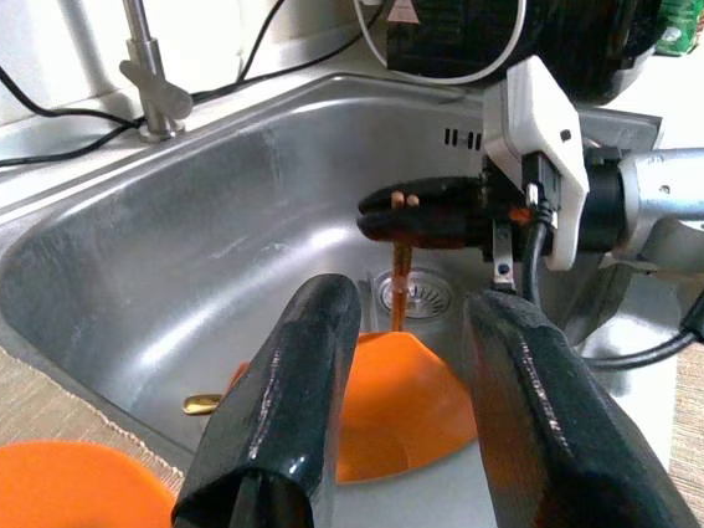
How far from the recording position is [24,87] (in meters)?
0.440

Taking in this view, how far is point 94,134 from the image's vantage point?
483 millimetres

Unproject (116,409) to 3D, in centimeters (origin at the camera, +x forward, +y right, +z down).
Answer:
(23.0, -10.7, 6.6)

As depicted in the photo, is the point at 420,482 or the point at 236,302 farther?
the point at 236,302

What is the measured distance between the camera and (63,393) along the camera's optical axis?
0.231 m

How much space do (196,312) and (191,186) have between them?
4.97 inches

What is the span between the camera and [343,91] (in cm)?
61.2

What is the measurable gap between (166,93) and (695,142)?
1.582 feet

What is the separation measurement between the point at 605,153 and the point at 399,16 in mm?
449

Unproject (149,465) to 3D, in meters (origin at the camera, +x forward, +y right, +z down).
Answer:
(0.199, -0.079, 0.079)

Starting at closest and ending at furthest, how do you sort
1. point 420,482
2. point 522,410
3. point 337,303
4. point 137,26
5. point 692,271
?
point 522,410
point 337,303
point 420,482
point 692,271
point 137,26

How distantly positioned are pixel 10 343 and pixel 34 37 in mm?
304

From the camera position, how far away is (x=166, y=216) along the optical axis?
1.520 ft

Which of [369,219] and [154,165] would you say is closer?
[369,219]

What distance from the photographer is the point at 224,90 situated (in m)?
0.595

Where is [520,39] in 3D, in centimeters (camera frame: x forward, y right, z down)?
(54.7, 18.6, -24.7)

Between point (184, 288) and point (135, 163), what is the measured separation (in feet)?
0.420

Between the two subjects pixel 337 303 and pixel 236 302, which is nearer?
pixel 337 303

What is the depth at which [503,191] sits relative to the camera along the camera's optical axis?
24.4 centimetres

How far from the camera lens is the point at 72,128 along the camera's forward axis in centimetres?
46.9

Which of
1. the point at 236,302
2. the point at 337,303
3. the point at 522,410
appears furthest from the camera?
the point at 236,302

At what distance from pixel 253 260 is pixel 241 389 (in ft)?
1.674

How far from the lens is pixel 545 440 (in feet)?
0.196
